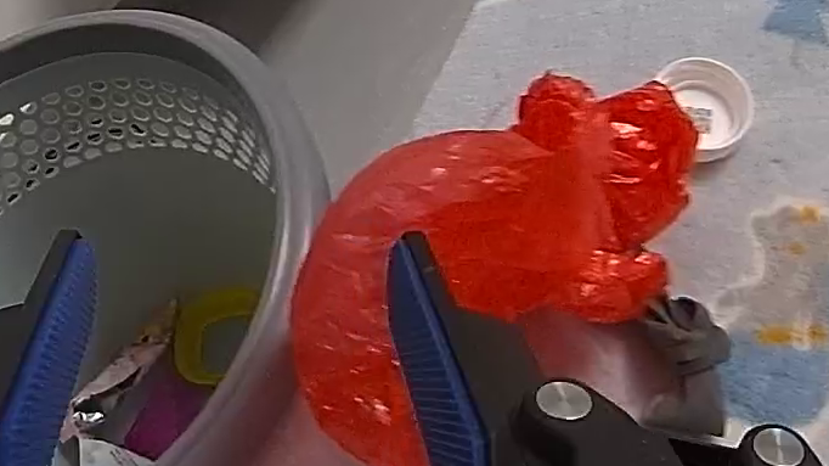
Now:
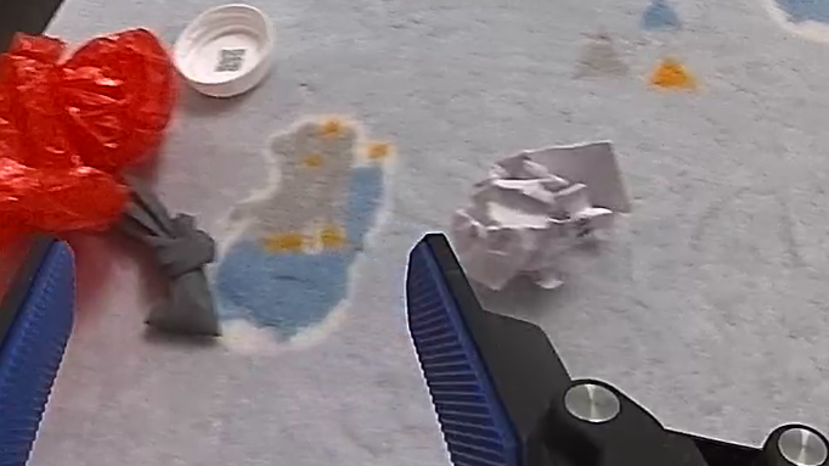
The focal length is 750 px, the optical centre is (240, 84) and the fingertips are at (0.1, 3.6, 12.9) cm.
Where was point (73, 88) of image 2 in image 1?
[611, 146]
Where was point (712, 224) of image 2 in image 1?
out of view
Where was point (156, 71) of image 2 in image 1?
[688, 136]
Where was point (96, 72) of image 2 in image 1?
[632, 130]
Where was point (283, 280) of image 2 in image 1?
[777, 377]
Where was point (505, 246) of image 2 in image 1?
out of view
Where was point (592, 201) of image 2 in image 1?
out of view
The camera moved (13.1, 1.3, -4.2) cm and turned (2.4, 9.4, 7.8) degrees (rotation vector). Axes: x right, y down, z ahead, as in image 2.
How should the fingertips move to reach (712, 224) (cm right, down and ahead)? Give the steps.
In image 1: out of view, so can't triangulate
Estimated depth ≈ 19.8 cm
Right of the camera ≈ 14.8 cm
Down from the camera ≈ 4.4 cm
From the fingertips = (right, down, depth) − fingertips = (14.8, 4.4, 19.8) − (0.1, 3.6, 12.9) = (14.7, 0.8, 6.9) cm
Between the fingers? no
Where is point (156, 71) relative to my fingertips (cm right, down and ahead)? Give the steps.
In image 1: (688, 136)
Lens distortion: too large to triangulate
Estimated depth ≈ 25.8 cm
Right of the camera = (x − centre x) × depth ÷ focal length = (156 − 240) × 25.8 ÷ 750 = -2.9 cm
Down from the camera = (y − centre y) × depth ÷ focal length = (71 − 84) × 25.8 ÷ 750 = -0.4 cm
From the fingertips = (right, down, depth) − fingertips = (-2.9, -0.4, 25.8) − (0.1, 3.6, 12.9) = (-3.0, -4.0, 12.9) cm
Between the fingers? no
